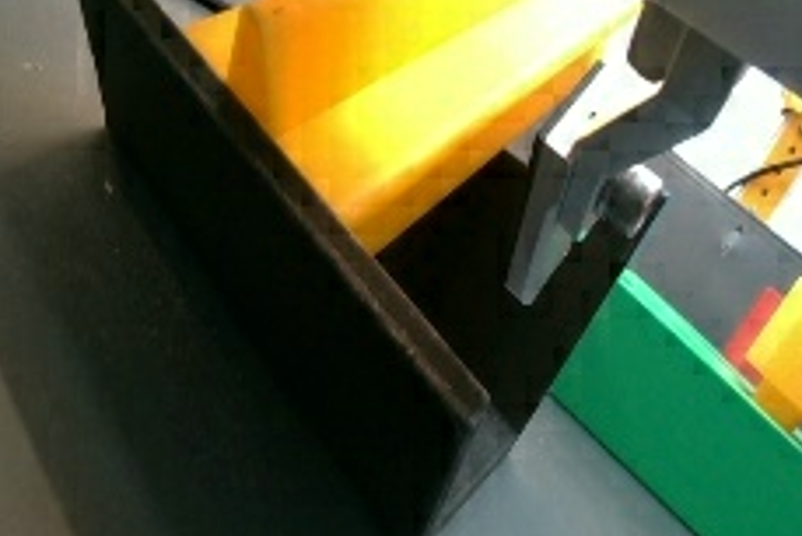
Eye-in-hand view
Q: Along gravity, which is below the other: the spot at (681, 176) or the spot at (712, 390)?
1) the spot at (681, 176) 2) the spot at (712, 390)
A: 2) the spot at (712, 390)
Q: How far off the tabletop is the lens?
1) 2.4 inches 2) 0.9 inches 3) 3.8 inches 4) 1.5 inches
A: 1) 2.4 inches
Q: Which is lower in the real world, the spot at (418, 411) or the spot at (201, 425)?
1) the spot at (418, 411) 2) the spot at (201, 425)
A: 2) the spot at (201, 425)
